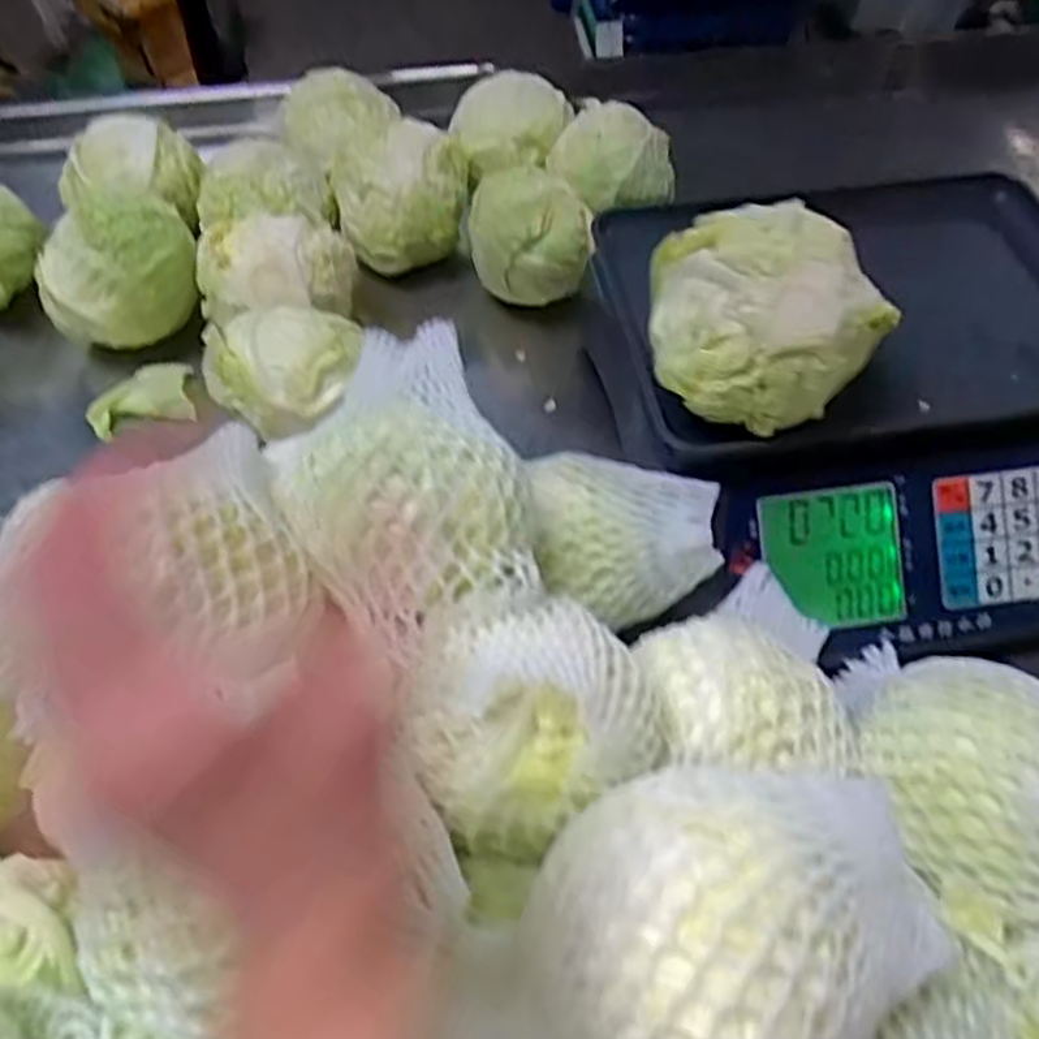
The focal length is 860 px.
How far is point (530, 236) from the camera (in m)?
0.664
